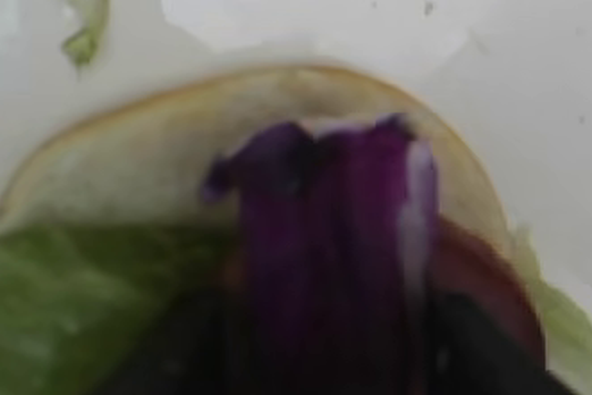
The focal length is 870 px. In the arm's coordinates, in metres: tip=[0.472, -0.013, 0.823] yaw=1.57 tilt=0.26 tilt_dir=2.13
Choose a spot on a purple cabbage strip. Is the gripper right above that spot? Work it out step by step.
Purple cabbage strip: at (337, 306)
Spot straight below the gripper: (327, 359)
Gap right in the picture ~ -0.001 m
Gap up in the picture ~ 0.013 m
Picture right, in the arm's axes = (cos(yaw), sin(yaw)) = (cos(1.57), sin(1.57)) = (0.001, 1.000)
Picture up, in the arm's axes = (-sin(yaw), cos(yaw)) = (-1.000, 0.001)
Move = gap right * picture right + gap up * picture up = -0.001 * (0.001, 1.000) + 0.013 * (-1.000, 0.001) = (-0.013, -0.001) m
Goal = tip + move = (0.472, -0.013) + (-0.013, -0.001) = (0.459, -0.014) m
Distance to move = sqrt((-0.013)**2 + (-0.001)**2) = 0.013 m
Lined up (within 0.02 m)? 0.013 < 0.02, so yes
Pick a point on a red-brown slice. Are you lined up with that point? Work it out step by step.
Red-brown slice: at (490, 288)
Spot straight below the gripper: (327, 359)
Gap right in the picture ~ 0.023 m
Gap up in the picture ~ 0.009 m
Picture right, in the arm's axes = (cos(yaw), sin(yaw)) = (cos(1.57), sin(1.57)) = (0.001, 1.000)
Picture up, in the arm's axes = (-sin(yaw), cos(yaw)) = (-1.000, 0.001)
Move = gap right * picture right + gap up * picture up = 0.023 * (0.001, 1.000) + 0.009 * (-1.000, 0.001) = (-0.009, 0.023) m
Goal = tip + move = (0.472, -0.013) + (-0.009, 0.023) = (0.463, 0.010) m
Distance to move = sqrt((-0.009)**2 + 0.023**2) = 0.025 m
Lined up (within 0.02 m)? 0.025 >= 0.02, so no
